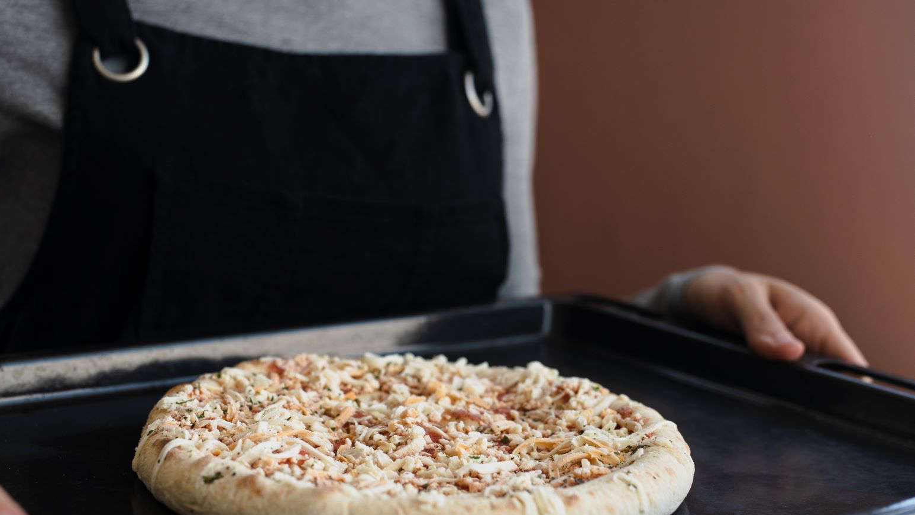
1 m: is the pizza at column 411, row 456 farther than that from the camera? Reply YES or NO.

NO

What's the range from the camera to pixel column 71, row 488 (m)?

Approx. 0.713 m

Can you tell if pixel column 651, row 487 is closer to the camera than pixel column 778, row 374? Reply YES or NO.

YES

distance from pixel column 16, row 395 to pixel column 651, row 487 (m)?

Approx. 0.349 m

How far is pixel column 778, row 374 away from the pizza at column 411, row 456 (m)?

Approx. 0.278 m

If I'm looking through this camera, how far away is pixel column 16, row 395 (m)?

Approx. 0.814 m

